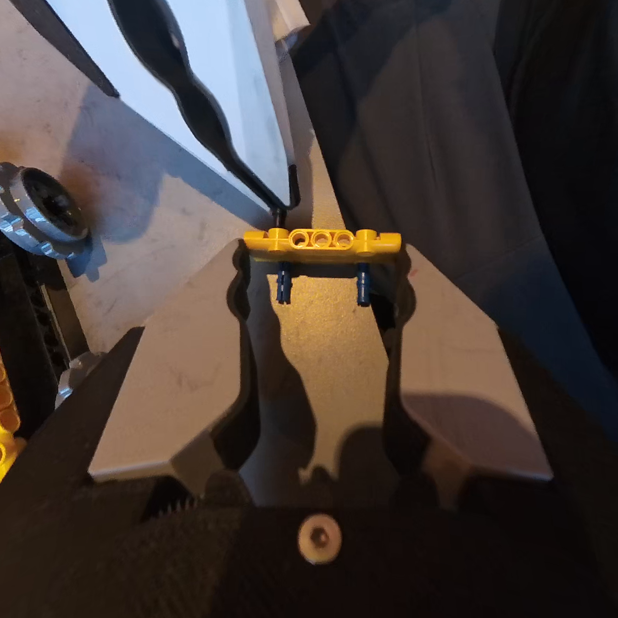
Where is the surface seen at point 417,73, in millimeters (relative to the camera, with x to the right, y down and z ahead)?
(78, -168, 246)

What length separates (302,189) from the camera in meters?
0.159

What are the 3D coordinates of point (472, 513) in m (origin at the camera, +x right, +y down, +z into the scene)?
(0.028, 0.034, 0.065)

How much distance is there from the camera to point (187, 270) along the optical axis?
0.158 metres

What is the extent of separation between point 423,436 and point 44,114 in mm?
216

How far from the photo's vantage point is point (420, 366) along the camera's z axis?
8.1 centimetres

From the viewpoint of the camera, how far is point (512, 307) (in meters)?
0.217

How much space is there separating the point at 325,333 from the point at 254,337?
2.8cm

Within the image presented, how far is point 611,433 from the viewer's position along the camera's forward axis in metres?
0.201

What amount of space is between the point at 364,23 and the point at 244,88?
0.753ft

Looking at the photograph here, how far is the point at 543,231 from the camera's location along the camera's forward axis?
0.703ft

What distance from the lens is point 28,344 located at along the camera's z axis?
0.135 metres

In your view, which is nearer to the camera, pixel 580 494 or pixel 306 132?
pixel 580 494

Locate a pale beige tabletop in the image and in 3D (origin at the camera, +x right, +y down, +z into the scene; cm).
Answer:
[2, 69], at (-15.1, -11.9, 18.1)

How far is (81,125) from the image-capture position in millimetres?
173

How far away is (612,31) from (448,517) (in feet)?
0.753
